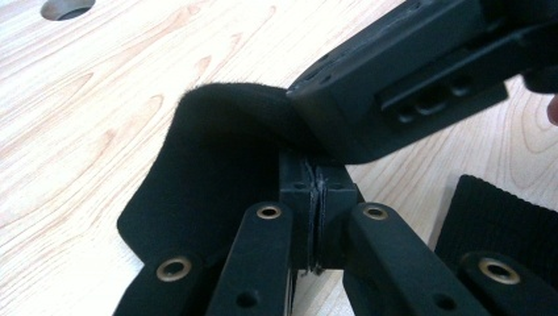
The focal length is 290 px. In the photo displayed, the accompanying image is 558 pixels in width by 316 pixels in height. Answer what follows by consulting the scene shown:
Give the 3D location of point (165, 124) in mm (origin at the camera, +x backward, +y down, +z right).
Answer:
(-195, -23, -78)

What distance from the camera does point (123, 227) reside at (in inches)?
5.65

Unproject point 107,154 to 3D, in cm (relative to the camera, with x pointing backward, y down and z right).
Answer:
(-18.4, -0.2, -11.1)

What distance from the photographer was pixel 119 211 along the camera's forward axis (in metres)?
0.163

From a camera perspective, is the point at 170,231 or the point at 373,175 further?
the point at 373,175

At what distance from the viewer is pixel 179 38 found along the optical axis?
0.242 meters

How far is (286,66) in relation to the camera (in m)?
0.221

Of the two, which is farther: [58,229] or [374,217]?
[58,229]

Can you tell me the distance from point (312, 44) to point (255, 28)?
0.053m

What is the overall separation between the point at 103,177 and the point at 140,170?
0.023m

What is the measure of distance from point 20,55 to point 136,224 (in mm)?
216

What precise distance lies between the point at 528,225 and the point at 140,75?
264mm

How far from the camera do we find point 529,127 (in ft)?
0.605

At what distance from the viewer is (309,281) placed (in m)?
0.141

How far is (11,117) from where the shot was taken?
203 mm

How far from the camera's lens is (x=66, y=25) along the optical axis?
25.8 cm

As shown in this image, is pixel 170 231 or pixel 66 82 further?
pixel 66 82
